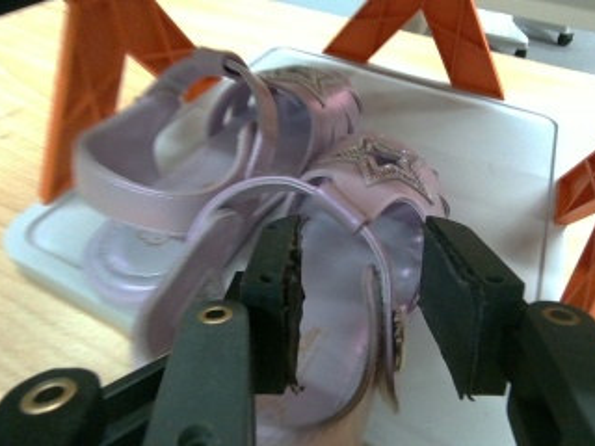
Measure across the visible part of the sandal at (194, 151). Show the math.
Real span ≈ 12.7 cm
Edge pixels: (92, 235), (298, 67)
Span in pixels = √((298 - 92)² + (235 - 67)²) = 266 px
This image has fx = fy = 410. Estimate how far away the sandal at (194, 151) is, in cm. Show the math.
Depth = focal length · real span / span in pixels = 410 · 12.7 / 266 = 19.6 cm
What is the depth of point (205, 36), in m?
0.36
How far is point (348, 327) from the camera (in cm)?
12.5
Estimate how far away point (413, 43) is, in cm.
36.7
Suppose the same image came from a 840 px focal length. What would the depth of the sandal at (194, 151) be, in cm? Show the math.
Depth = focal length · real span / span in pixels = 840 · 12.7 / 266 = 40.1 cm
